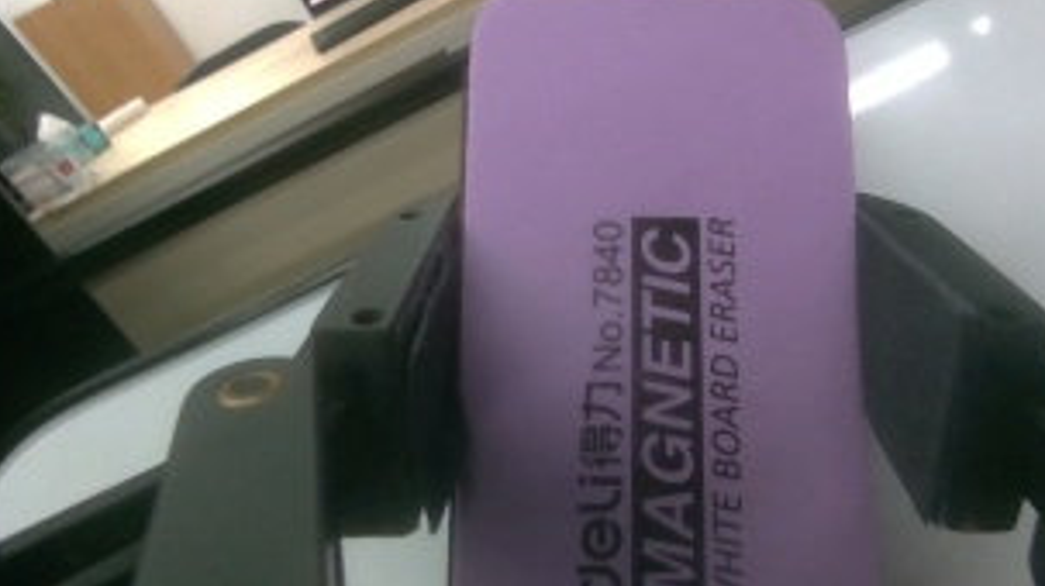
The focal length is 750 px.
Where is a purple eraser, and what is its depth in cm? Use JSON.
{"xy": [663, 487], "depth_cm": 8.2}
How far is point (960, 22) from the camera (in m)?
0.123
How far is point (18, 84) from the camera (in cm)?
427.9
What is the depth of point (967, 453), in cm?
6.8
